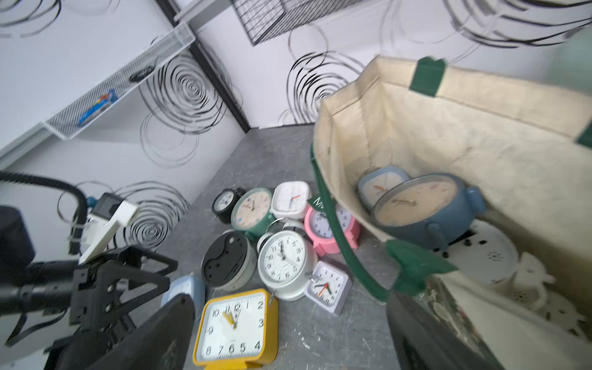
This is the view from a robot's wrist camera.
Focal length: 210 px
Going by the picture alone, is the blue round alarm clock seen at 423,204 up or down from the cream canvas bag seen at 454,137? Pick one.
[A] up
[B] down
[B]

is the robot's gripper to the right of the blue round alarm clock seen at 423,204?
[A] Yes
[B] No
[B]

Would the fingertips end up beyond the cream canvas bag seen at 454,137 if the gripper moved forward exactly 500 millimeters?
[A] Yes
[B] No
[A]

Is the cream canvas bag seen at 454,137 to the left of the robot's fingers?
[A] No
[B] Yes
[A]

